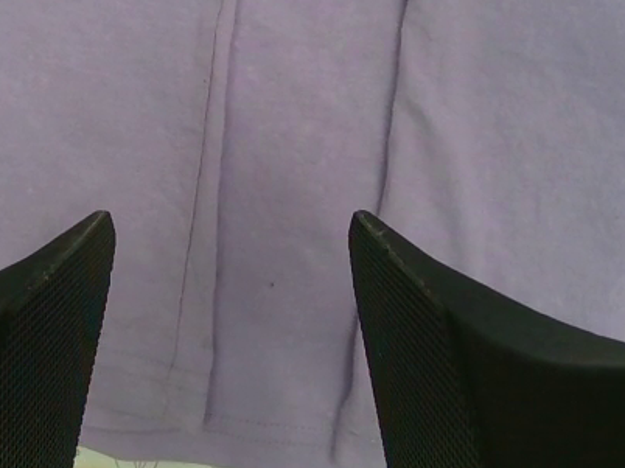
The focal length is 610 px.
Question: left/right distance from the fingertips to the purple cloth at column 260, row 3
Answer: My estimate is 1.0 centimeters to the right.

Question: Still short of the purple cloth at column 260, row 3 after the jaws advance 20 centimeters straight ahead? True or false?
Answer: False.

